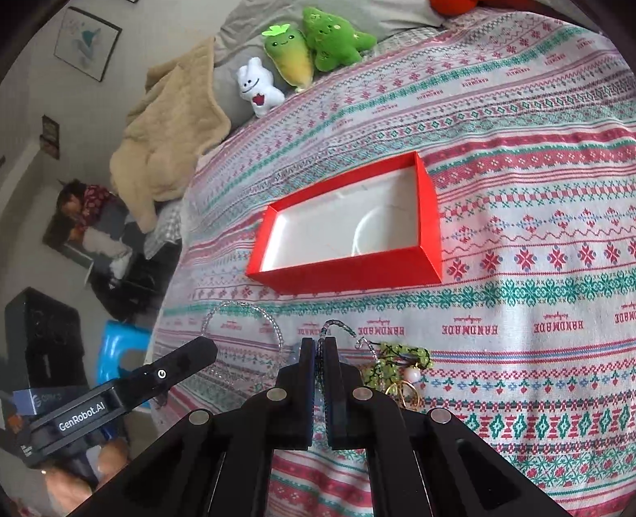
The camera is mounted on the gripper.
am i right that point [268, 313] is further from camera than point [450, 347]
(yes/no)
Answer:
yes
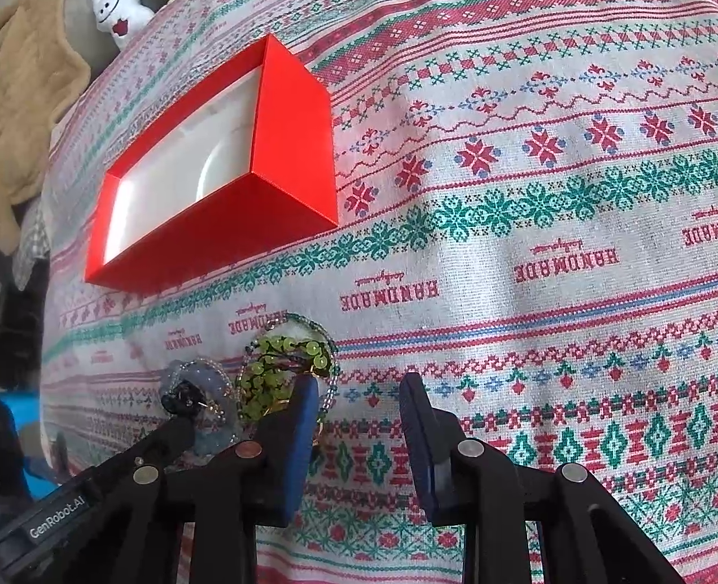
am i right that point [181, 366] is further from camera than point [660, 284]
(yes/no)
Answer:
yes
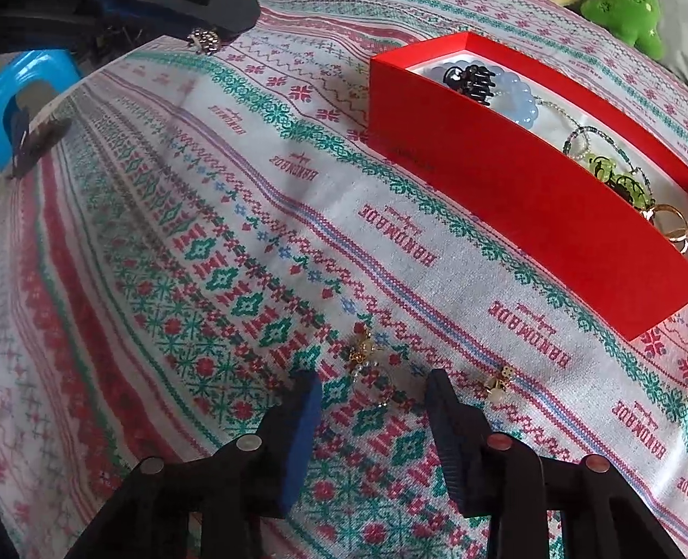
am i right that point [149, 228] is further from camera than point [421, 554]
(yes/no)
Answer:
yes
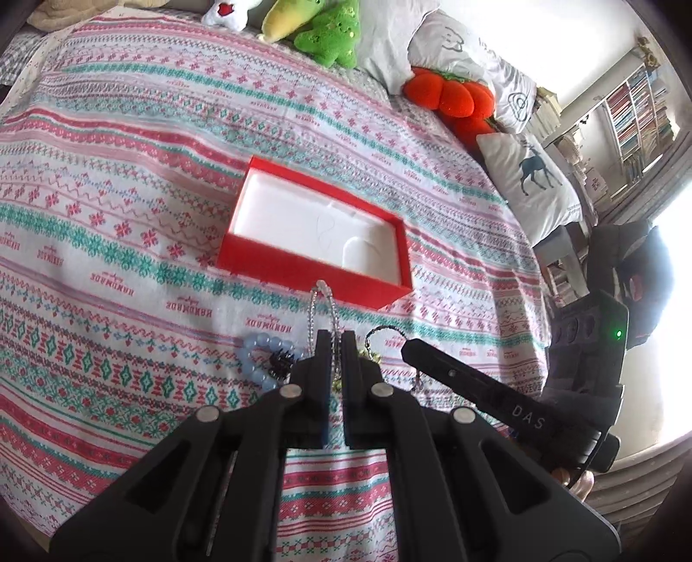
am i right that point [446, 365] is further from camera than point [405, 349]
(yes/no)
Answer:
no
